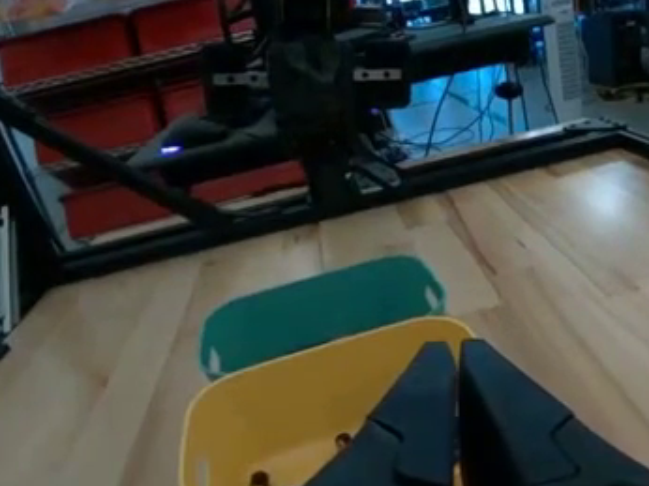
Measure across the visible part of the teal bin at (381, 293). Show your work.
Physical span ≈ 16.0 cm
Opposite edges: (201, 346), (433, 278)
Apparent span = sqrt((433 - 201)^2 + (346 - 278)^2) = 242 px
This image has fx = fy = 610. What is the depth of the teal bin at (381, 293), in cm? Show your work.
Distance from the camera = focal length * physical span / apparent span = 610 * 16.0 / 242 = 40.3 cm
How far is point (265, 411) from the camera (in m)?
0.341
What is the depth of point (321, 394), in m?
0.346
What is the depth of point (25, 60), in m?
2.272
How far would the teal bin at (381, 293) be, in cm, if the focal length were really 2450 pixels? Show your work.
Distance from the camera = focal length * physical span / apparent span = 2450 * 16.0 / 242 = 162.0 cm
